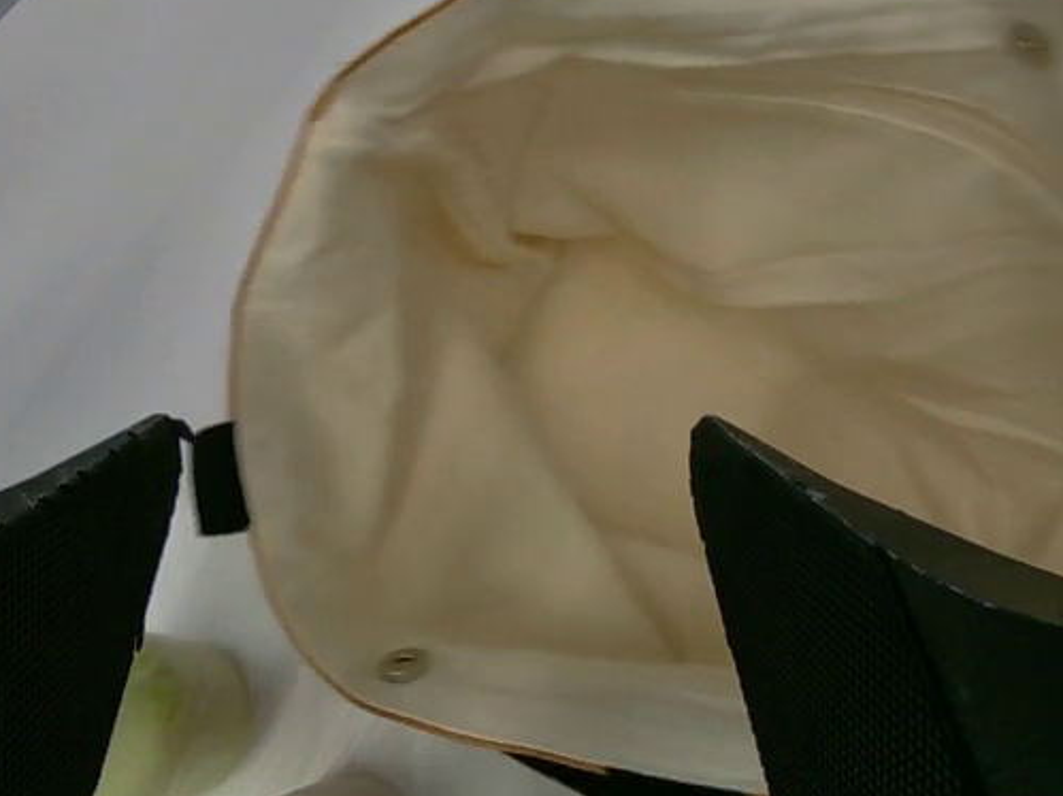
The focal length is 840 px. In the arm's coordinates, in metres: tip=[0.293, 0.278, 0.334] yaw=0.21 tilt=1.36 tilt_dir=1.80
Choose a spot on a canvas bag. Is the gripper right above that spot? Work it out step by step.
Canvas bag: pixel (799, 190)
Spot straight below the gripper: (474, 598)
Gap right in the image ~ 0.127 m
Gap up in the image ~ 0.137 m
Image right, in the arm's axes = (cos(yaw), sin(yaw)) = (cos(0.21), sin(0.21)) = (0.978, 0.208)
Image up, in the arm's axes = (-sin(yaw), cos(yaw)) = (-0.208, 0.978)
Move = gap right * image right + gap up * image up = 0.127 * (0.978, 0.208) + 0.137 * (-0.208, 0.978) = (0.096, 0.160) m
Goal = tip + move = (0.293, 0.278) + (0.096, 0.160) = (0.389, 0.438) m
Length of the move = sqrt(0.096**2 + 0.160**2) = 0.187 m
Lined up (within 0.02 m)? 0.187 >= 0.02, so no
